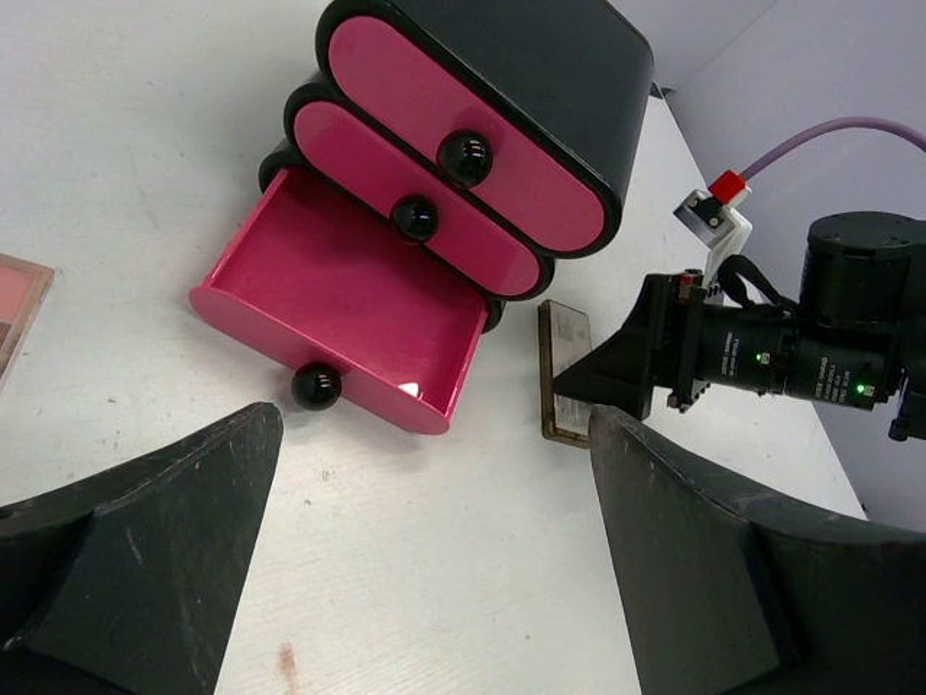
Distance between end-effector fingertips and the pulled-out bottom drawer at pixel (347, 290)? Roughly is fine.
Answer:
Estimated at 27 cm.
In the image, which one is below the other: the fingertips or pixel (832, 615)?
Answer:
In the image, pixel (832, 615) is below the fingertips.
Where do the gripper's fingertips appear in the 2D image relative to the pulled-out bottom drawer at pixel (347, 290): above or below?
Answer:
The gripper's fingertips appear below the pulled-out bottom drawer at pixel (347, 290) in the 2D image.
